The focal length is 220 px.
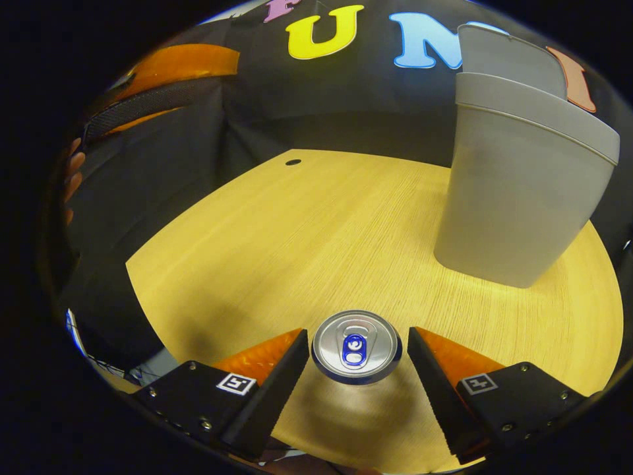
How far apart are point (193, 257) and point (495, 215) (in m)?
0.481

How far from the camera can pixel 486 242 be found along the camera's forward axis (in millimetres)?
184

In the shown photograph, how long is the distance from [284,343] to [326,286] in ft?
0.484

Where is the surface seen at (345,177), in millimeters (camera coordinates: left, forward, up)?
(-67, 502, 170)

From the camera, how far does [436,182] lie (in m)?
0.429

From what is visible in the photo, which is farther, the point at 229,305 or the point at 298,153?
the point at 298,153

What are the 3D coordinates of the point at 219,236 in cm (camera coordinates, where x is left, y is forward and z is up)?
(20.1, 39.7, 0.4)

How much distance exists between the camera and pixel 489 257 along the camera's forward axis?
0.192 m

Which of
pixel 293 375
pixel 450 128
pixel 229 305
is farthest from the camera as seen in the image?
pixel 450 128

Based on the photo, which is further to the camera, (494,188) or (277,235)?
(277,235)

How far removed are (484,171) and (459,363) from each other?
183 millimetres

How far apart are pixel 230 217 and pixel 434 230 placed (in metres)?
0.417

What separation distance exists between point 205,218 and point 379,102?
595 millimetres

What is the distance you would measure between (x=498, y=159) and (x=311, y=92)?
679 mm

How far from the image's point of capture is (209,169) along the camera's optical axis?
2.724 feet

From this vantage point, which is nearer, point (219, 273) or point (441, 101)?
point (219, 273)

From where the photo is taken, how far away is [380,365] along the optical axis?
4.22 inches

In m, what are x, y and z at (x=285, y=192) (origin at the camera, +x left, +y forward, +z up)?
(0.077, 0.487, 0.119)

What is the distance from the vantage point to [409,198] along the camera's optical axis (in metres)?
0.396

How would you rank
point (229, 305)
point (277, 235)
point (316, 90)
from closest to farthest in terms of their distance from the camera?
1. point (229, 305)
2. point (277, 235)
3. point (316, 90)

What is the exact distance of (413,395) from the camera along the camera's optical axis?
0.439 feet

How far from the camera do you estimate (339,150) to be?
0.676 m

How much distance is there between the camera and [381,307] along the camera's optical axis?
0.743 ft
